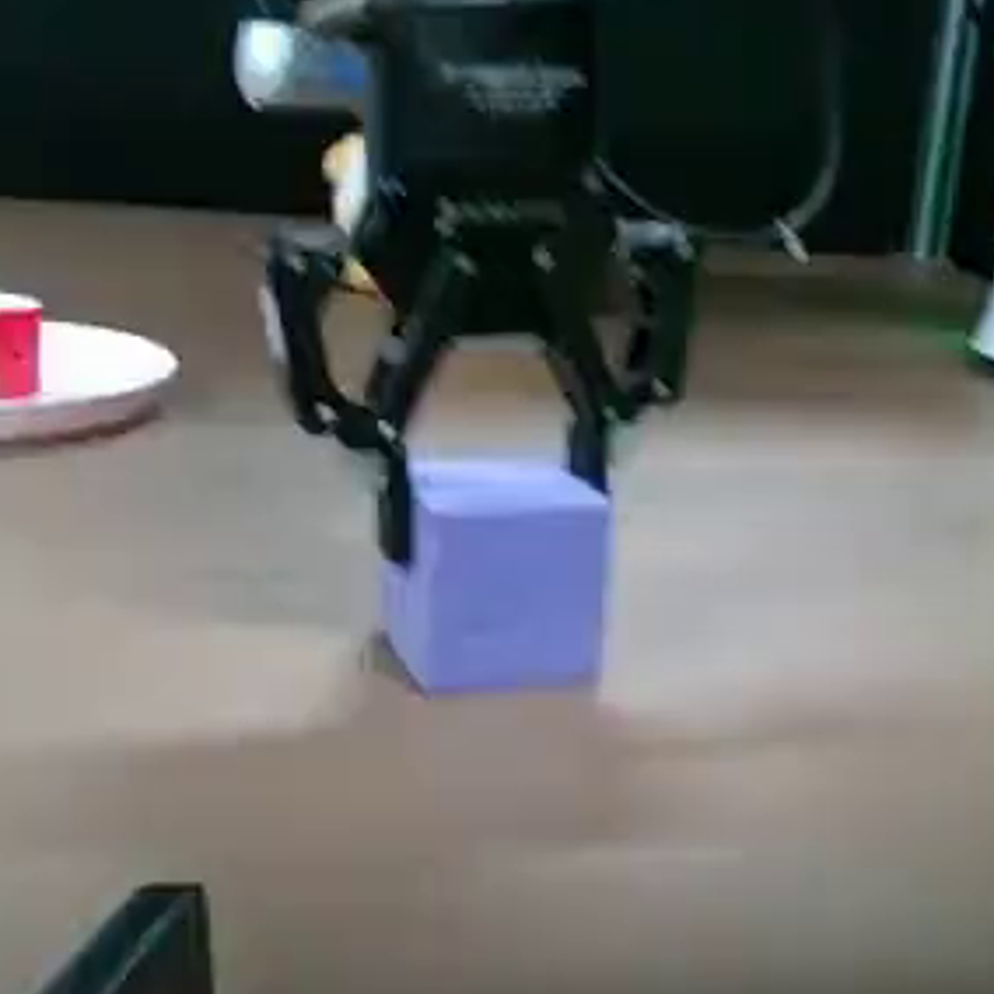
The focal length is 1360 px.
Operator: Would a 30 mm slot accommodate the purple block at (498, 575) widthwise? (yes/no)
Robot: No
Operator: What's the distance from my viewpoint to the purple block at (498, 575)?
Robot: 41.6 cm
